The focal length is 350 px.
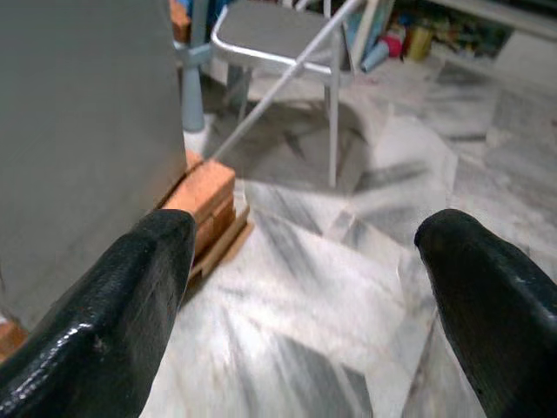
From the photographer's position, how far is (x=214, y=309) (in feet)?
2.778

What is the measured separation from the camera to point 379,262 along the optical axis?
100.5cm

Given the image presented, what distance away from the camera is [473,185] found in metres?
1.300

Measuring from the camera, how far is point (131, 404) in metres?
0.069

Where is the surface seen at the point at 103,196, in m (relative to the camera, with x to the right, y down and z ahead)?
(-0.285, -0.014, 0.574)

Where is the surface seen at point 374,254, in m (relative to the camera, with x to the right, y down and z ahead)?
(0.277, 0.144, 1.021)

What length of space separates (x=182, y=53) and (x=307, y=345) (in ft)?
3.018

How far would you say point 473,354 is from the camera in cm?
7.9

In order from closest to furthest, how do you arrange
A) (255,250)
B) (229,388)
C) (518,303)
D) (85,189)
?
(518,303) < (85,189) < (229,388) < (255,250)

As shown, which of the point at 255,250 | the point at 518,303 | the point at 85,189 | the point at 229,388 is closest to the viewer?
the point at 518,303

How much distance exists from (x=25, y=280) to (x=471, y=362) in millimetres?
575

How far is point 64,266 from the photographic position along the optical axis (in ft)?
1.800

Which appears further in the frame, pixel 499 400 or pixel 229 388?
pixel 229 388

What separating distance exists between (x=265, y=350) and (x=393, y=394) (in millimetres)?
300

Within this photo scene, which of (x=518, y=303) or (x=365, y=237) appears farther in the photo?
(x=365, y=237)

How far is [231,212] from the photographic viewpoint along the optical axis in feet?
3.111

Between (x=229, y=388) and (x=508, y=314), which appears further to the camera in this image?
(x=229, y=388)

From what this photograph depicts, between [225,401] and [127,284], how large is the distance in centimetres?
77.7

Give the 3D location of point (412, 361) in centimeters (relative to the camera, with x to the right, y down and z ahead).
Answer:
(31.9, 37.2, 83.5)

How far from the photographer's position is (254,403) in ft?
2.408

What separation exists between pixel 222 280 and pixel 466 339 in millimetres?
852

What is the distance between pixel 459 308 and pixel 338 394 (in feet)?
2.600

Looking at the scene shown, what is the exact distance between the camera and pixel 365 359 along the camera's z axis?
823 mm
